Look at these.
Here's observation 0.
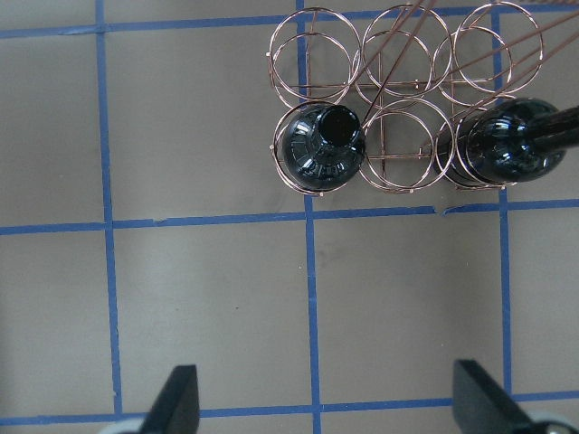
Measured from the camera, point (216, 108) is 0.508 metres away.
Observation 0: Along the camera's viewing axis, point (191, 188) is 0.510 metres out.
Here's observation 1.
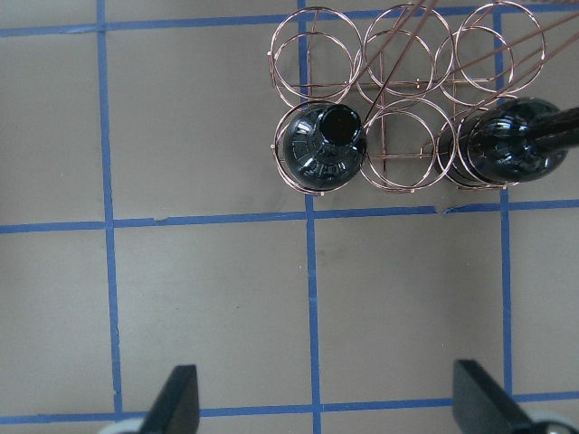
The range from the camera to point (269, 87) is 0.507 metres.
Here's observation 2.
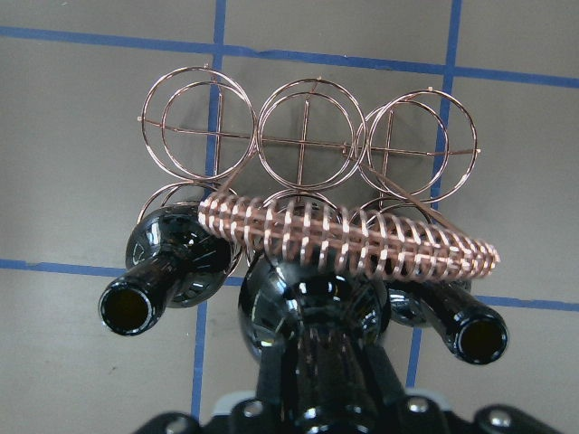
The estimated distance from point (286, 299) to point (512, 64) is 0.389 metres.
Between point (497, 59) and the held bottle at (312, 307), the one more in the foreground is the held bottle at (312, 307).
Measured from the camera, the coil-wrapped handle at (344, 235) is 0.115 metres away.
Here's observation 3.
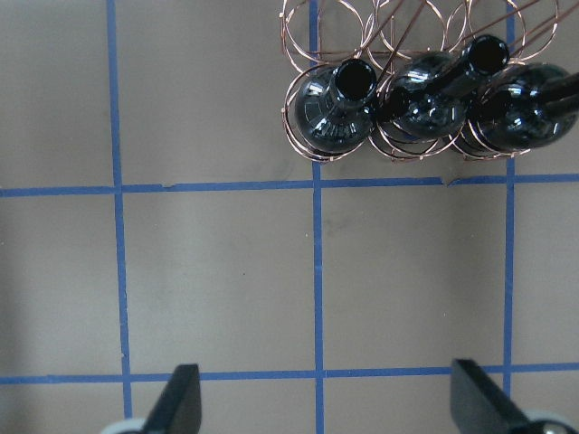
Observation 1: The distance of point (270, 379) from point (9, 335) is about 0.328 metres.
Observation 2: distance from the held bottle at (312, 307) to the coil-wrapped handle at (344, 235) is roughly 0.063 metres
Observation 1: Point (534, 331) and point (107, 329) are 0.528 metres apart.
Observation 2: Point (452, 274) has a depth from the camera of 0.128 metres.
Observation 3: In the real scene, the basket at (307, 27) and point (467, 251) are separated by 0.337 metres, point to point.
